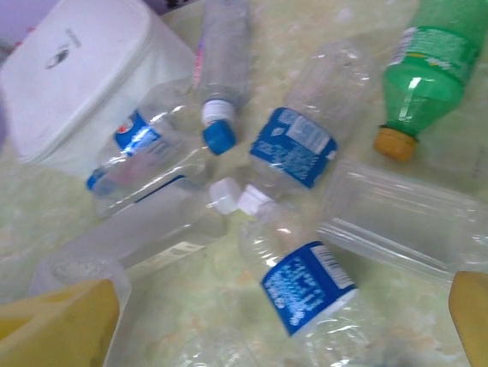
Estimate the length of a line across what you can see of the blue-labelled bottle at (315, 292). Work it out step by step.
Real size ≈ 5.3 cm
Edges: (280, 320), (343, 270)
Apparent size = sqrt((343 - 280)^2 + (320 - 270)^2) = 80 px
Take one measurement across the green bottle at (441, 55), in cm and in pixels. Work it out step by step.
Real size ≈ 5.6 cm
Edges: (402, 37), (472, 70)
Apparent size = sqrt((472 - 402)^2 + (70 - 37)^2) = 77 px
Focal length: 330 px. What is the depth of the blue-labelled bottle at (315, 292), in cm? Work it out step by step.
Depth = focal length * real size / apparent size = 330 * 5.3 / 80 = 21.9 cm
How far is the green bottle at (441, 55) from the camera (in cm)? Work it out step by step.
Depth = focal length * real size / apparent size = 330 * 5.6 / 77 = 24.0 cm
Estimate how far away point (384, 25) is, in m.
0.331
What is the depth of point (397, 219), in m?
0.204
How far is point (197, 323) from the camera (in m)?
0.300
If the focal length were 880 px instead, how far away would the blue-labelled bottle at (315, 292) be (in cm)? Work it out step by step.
Depth = focal length * real size / apparent size = 880 * 5.3 / 80 = 58.3 cm
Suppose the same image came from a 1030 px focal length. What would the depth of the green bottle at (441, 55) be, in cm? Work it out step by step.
Depth = focal length * real size / apparent size = 1030 * 5.6 / 77 = 74.9 cm
